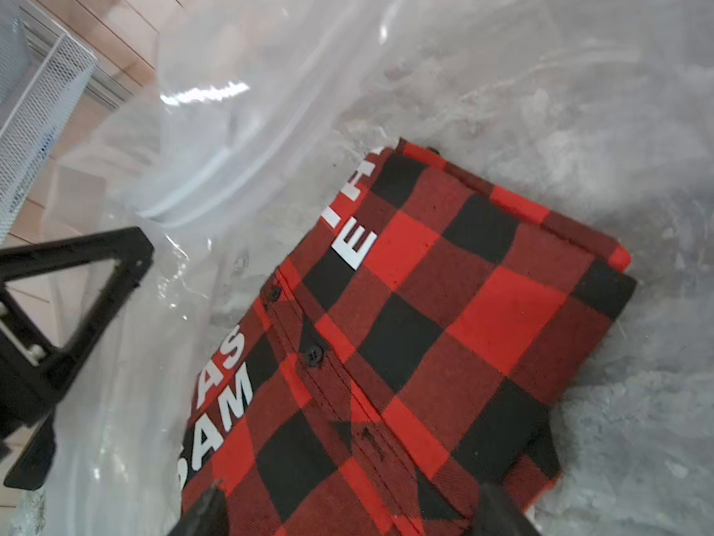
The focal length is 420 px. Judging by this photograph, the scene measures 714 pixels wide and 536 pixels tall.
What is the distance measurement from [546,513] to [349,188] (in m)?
0.220

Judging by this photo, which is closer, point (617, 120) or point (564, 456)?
point (564, 456)

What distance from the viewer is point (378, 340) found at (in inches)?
9.15

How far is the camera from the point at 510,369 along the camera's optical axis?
0.622 ft

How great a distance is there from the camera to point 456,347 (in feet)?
0.672

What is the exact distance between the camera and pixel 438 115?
32.2cm

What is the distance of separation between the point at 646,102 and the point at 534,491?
0.637ft

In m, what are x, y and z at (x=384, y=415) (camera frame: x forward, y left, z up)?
(0.212, -0.014, -0.070)

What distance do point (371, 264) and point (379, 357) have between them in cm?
5.8

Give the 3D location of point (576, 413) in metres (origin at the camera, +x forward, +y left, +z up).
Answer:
(0.185, -0.098, -0.061)

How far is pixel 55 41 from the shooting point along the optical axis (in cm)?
59.6

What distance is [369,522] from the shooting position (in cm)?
19.7

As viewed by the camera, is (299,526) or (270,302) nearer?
(299,526)

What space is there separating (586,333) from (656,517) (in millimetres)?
68

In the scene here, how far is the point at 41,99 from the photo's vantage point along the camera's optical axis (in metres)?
0.579

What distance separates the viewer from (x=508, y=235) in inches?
8.40

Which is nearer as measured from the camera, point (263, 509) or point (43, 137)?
point (263, 509)
